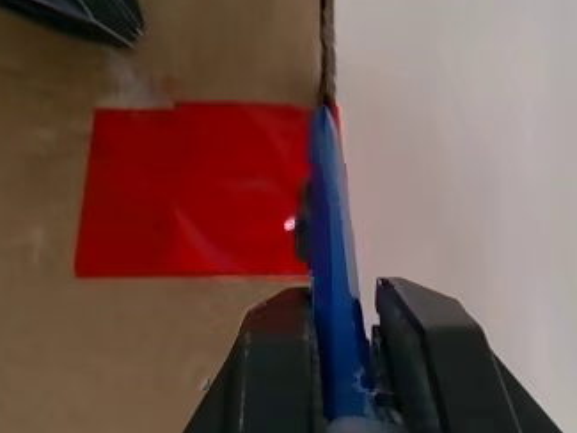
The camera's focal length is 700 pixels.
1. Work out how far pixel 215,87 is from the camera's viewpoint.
6.6 inches
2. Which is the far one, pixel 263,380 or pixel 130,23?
pixel 130,23
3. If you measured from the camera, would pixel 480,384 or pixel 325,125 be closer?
pixel 480,384
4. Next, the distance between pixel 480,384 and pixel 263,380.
0.8 inches
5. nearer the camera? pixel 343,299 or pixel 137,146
pixel 343,299
